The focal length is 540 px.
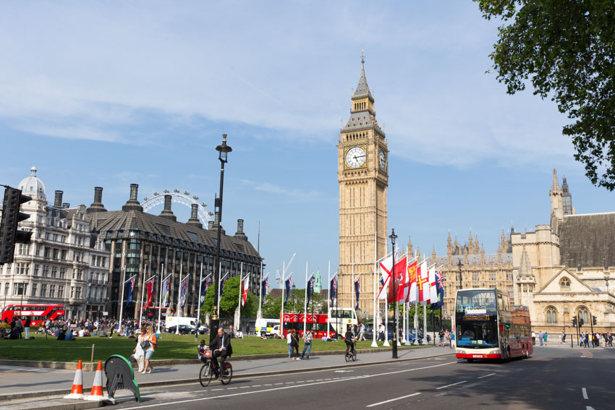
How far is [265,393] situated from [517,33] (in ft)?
44.2

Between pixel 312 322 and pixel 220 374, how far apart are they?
46.2 metres

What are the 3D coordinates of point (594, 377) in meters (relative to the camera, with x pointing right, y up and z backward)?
(11.90, -7.17, -22.44)

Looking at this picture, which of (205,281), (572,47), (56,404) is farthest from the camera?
(205,281)

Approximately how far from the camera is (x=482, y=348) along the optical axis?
31156 millimetres

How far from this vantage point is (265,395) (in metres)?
15.5

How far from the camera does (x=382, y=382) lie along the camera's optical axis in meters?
19.9

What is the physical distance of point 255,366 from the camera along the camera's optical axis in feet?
83.6

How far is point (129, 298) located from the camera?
6088cm

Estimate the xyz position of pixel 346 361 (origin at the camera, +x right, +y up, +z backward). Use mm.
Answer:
(2224, -8813, -30500)

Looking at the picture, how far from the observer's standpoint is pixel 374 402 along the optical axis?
14172 millimetres

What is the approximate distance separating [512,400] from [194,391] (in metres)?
9.15

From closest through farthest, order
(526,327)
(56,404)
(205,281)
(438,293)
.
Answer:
(56,404) < (526,327) < (438,293) < (205,281)

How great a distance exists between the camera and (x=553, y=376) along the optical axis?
75.0 ft

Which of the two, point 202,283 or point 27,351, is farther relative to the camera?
point 202,283

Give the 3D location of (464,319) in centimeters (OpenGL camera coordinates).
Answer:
(911, -669, -3147)

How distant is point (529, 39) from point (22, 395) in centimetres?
1718

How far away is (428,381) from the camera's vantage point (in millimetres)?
20188

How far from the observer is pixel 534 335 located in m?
70.4

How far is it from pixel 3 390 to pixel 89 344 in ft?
65.0

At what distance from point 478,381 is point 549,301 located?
63.5 m

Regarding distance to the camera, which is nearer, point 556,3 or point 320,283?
point 556,3
